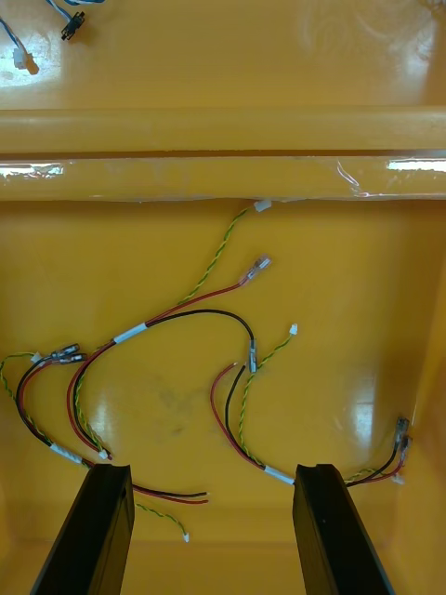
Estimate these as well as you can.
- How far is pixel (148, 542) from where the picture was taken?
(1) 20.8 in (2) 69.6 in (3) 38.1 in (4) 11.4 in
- 4
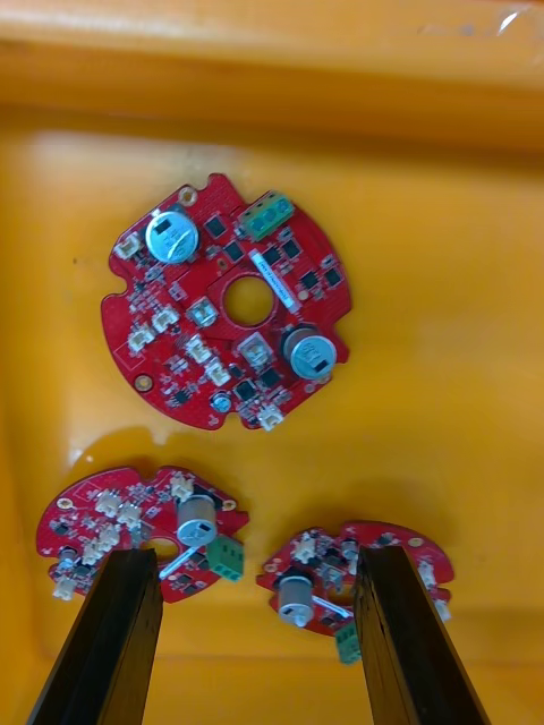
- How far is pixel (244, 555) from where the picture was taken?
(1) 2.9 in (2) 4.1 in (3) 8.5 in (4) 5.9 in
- 3
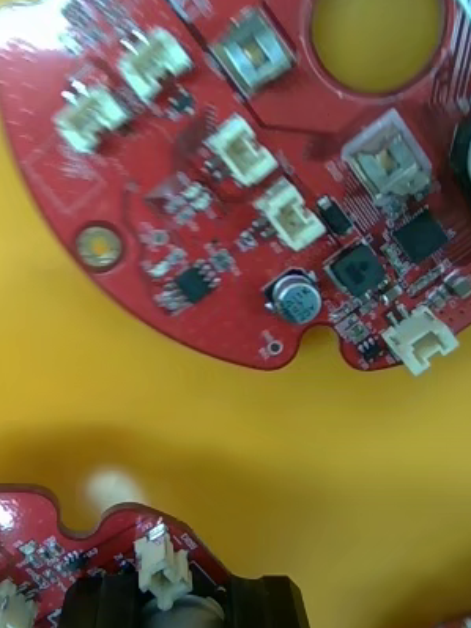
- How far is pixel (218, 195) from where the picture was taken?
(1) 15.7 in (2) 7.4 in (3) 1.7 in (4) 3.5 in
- 4
